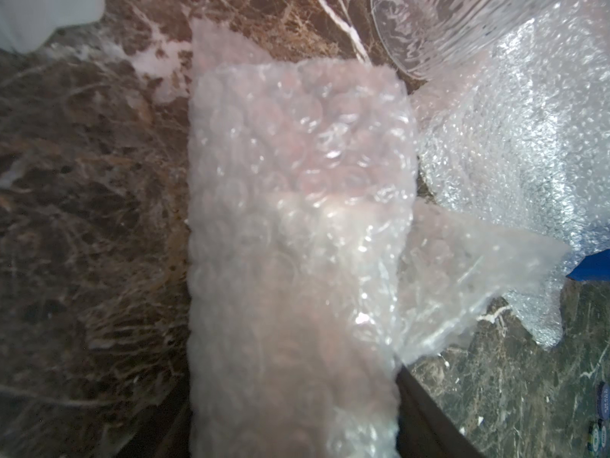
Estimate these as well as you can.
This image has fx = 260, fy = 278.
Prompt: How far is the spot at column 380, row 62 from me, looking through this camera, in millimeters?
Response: 165 millimeters.

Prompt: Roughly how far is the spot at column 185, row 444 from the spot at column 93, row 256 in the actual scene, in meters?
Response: 0.064 meters.

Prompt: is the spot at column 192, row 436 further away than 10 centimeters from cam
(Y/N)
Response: N.

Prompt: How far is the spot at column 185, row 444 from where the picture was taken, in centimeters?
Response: 6.6 centimeters.

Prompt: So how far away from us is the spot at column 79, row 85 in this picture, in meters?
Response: 0.085 meters.

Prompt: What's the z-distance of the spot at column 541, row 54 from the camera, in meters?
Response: 0.224 meters.

